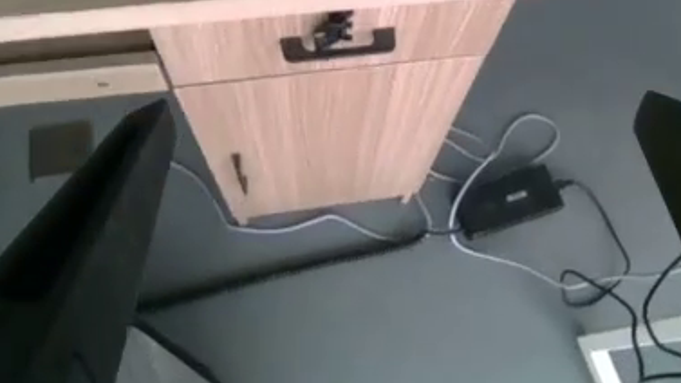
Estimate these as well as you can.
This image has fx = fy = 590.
Operator: please estimate depth for the spot at pixel x=67, y=84
Robot: 20.4 inches
Operator: Give me the depth of the spot at pixel x=338, y=147.
Robot: 30.1 inches
Operator: What's the distance from my viewpoint to the spot at pixel x=42, y=188?
Robot: 43.8 inches
Operator: Distance from the spot at pixel x=578, y=205 to the spot at pixel x=609, y=82?
Robot: 12.8 inches
Operator: Check whether the spot at pixel x=609, y=82 lies at a greater depth than the spot at pixel x=371, y=123.
Robot: Yes
Operator: Quick one: depth of the spot at pixel x=578, y=205?
Robot: 46.3 inches
Operator: quick q: the spot at pixel x=255, y=354 under 88 inches from the cam?
Robot: Yes
